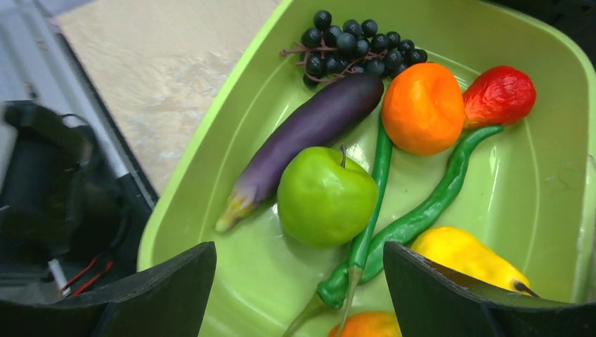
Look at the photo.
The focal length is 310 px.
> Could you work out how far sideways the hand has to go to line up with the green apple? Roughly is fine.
0.02 m right to line up with the green apple.
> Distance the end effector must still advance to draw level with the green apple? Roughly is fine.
About 0.06 m, forward only.
